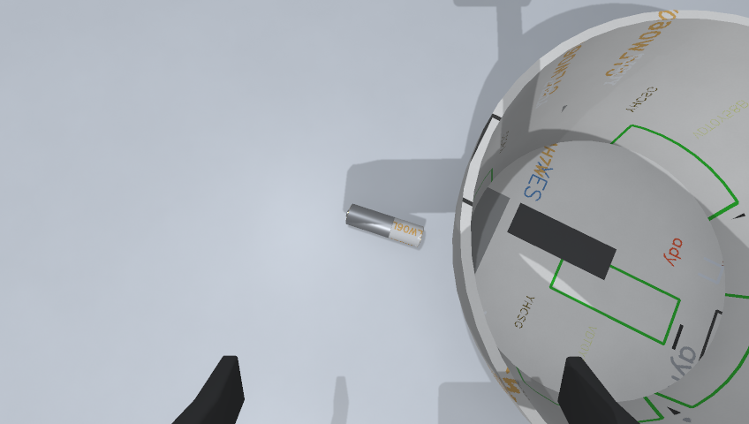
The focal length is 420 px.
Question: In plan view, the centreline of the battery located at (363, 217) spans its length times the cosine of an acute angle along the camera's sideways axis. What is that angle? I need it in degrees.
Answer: 18

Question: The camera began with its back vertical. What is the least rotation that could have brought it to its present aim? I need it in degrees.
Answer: 78

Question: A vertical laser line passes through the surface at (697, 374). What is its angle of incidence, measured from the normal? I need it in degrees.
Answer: 73

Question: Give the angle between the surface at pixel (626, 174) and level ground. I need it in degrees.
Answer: 0

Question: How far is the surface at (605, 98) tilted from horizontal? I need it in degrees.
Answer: 77

